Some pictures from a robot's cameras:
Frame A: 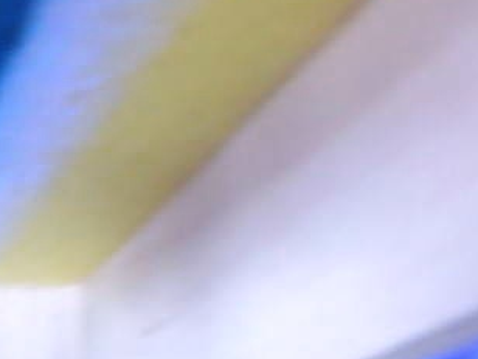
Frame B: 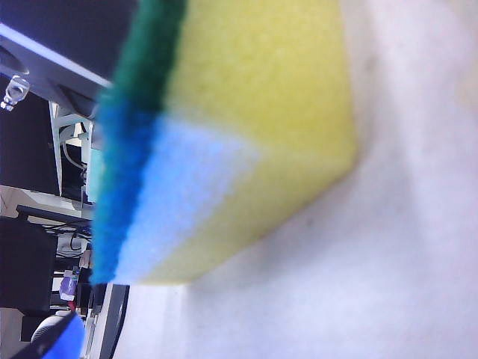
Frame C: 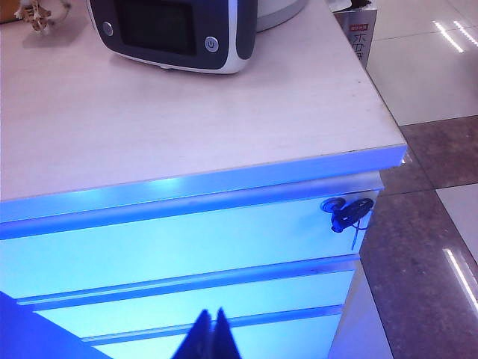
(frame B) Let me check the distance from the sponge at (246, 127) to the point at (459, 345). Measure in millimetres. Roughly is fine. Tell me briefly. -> approx 28mm
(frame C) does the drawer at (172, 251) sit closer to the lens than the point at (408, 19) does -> Yes.
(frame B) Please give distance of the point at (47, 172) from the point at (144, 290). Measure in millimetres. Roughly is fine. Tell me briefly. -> ~727mm
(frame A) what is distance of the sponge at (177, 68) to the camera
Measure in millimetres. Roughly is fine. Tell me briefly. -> The camera is 63mm from the sponge at (177, 68).
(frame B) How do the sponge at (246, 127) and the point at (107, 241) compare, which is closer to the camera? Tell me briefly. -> It's the sponge at (246, 127).
